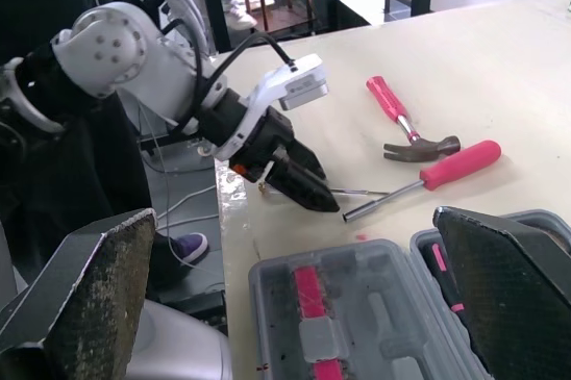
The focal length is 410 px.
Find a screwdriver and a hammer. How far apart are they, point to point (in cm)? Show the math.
Screwdriver: at (472, 159), depth ≈ 37.1 cm
Hammer: at (424, 150), depth ≈ 39.9 cm
Offset across the image ≈ 3.5 cm
Depth offset = 39.9 - 37.1 = 2.8 cm
Straight-line distance = √(offset across the image² + depth offset²) = √(3.5² + 2.8²) = 4.5 cm
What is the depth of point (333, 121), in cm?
49.4
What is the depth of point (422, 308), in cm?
26.7
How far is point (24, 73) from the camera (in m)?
0.311
